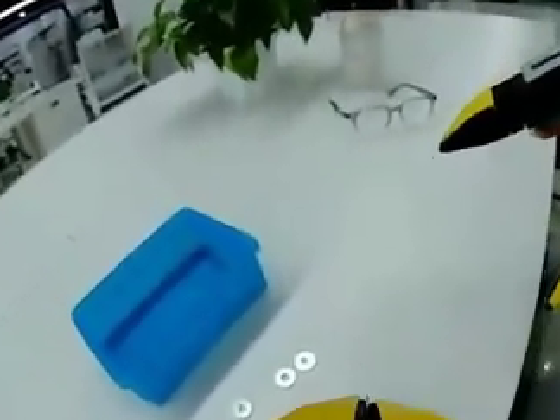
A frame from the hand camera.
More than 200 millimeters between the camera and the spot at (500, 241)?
yes
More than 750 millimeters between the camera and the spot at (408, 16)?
yes
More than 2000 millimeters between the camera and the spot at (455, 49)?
no
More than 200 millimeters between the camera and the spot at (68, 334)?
yes
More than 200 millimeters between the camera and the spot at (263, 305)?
yes
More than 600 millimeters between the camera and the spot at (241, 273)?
no
